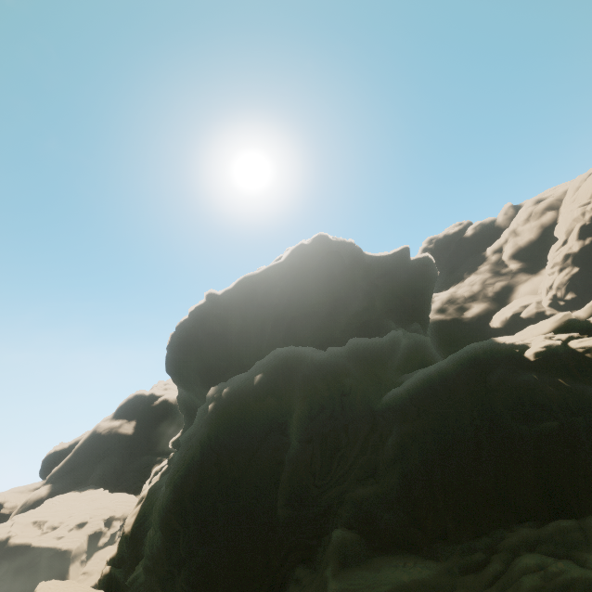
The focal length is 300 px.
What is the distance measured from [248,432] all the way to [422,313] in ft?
131

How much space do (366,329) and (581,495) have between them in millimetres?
28310

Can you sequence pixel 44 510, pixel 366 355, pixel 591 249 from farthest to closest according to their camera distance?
pixel 44 510, pixel 591 249, pixel 366 355

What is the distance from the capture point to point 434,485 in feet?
56.4

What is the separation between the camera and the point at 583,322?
2012 centimetres

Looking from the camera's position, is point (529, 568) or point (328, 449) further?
point (328, 449)

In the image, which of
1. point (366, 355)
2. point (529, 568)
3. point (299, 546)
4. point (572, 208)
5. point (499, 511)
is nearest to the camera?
point (529, 568)

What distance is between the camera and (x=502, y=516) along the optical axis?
15.5 metres

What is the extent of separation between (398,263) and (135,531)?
52547 mm

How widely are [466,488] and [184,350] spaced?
41.8 meters

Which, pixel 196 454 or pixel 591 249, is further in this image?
pixel 591 249

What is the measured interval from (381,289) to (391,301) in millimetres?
2490

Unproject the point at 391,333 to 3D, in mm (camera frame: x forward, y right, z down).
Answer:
(29155, 9314, 3762)

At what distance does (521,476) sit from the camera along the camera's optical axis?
52.8 ft

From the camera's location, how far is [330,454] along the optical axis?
1948 centimetres

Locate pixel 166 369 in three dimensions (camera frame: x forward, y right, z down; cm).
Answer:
(5036, -2202, 1265)

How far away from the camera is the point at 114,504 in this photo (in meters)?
70.8

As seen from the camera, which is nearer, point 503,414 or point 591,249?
point 503,414

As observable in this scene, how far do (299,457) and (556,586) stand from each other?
13084 millimetres

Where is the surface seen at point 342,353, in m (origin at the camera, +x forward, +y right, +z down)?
(25.76, 4.04, 5.02)

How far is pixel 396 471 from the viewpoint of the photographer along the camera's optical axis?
1860cm

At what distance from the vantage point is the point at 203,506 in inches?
775

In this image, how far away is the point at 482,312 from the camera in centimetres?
7734
